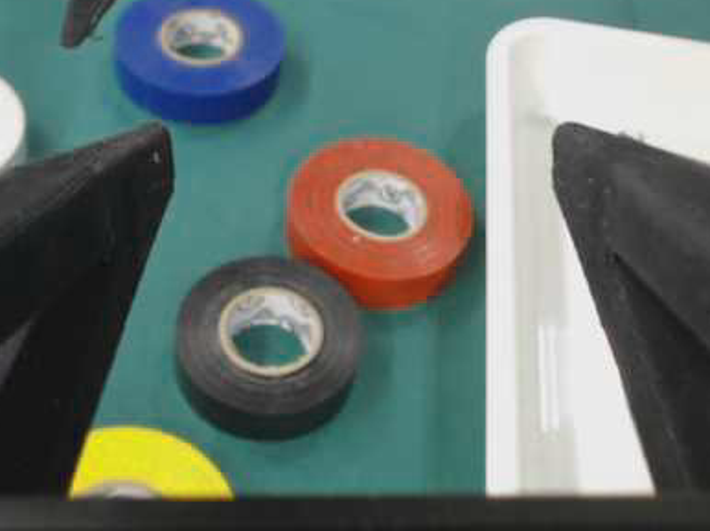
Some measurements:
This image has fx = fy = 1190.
Checking: how far is the yellow roll located at (125,462) from my camera right now? 367 mm.
Find the distance between the black tape roll located at (252,401) and the camera. 390 mm.
width check, the black tape roll located at (252,401) vs 30 mm: is it wider
Return a boolean. True
